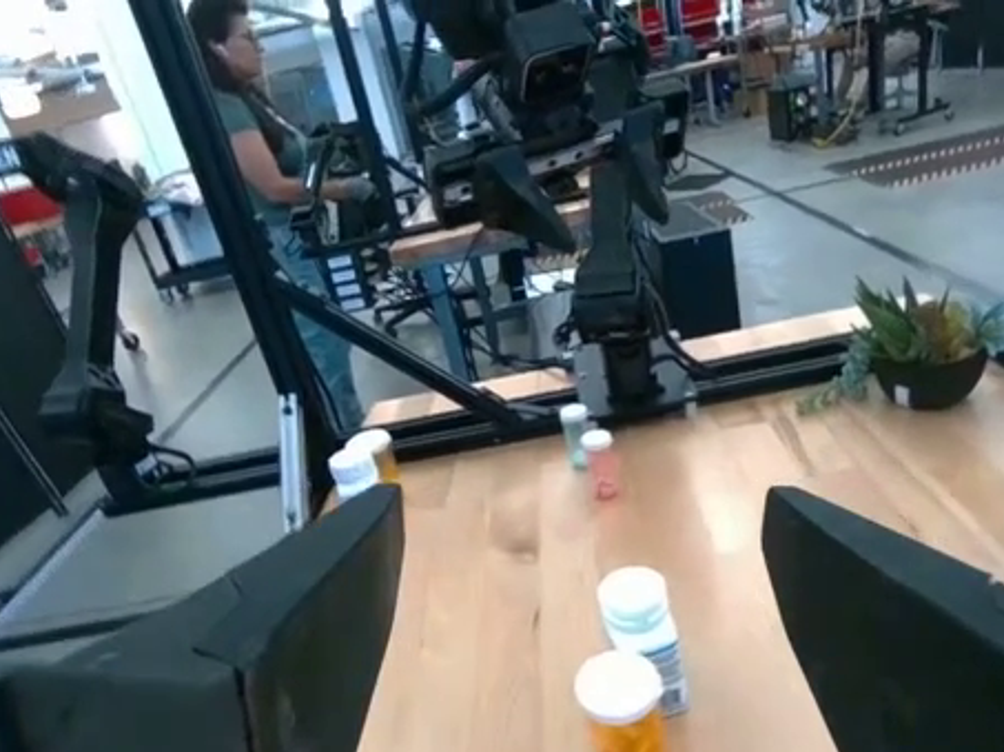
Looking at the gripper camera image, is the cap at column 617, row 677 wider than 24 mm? Yep.
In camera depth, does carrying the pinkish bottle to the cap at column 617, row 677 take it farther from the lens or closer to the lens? closer
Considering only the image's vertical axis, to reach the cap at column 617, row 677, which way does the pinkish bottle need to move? down
